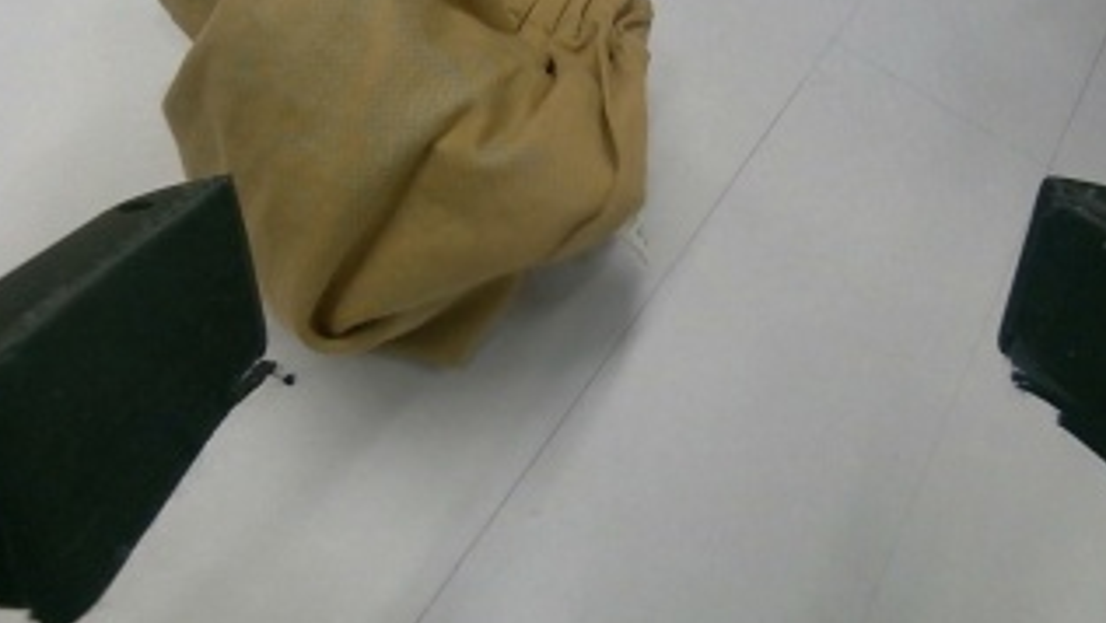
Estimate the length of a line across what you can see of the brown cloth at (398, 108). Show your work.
True size ≈ 10.4 cm
Edge pixels: (166, 108), (645, 108)
Size in the image = 645 - 166 = 479 px
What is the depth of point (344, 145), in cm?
14.8
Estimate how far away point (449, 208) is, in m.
0.15
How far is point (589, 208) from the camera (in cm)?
16.0
